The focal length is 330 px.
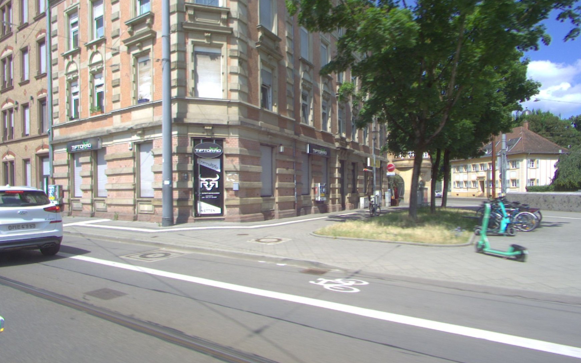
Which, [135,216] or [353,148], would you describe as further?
[353,148]

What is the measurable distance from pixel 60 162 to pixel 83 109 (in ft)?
11.4

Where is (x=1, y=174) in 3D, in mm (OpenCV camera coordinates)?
(-19906, -424, 22811)

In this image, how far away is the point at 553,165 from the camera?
5614 centimetres

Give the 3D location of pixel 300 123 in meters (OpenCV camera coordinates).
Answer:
(0.53, -3.14, 18.46)

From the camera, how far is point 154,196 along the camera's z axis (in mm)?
14152

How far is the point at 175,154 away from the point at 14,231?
6.94 m

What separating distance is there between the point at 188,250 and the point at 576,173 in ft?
187

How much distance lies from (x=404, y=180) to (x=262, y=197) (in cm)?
3089

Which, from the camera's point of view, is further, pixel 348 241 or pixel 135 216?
pixel 135 216

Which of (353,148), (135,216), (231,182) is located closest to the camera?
(231,182)

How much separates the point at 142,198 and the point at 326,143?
37.8 ft

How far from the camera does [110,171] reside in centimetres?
1581

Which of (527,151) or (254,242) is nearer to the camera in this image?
(254,242)

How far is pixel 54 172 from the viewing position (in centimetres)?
1872

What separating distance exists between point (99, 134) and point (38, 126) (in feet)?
23.2

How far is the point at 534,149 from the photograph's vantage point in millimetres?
55815

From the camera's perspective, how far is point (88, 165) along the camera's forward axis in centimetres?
1697

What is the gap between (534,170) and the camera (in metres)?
55.2

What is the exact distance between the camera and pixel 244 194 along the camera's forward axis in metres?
14.0

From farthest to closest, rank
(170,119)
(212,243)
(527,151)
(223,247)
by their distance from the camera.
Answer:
(527,151) → (170,119) → (212,243) → (223,247)

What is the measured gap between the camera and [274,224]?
13762mm

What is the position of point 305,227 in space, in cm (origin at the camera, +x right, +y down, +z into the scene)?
(58, 175, 1295)
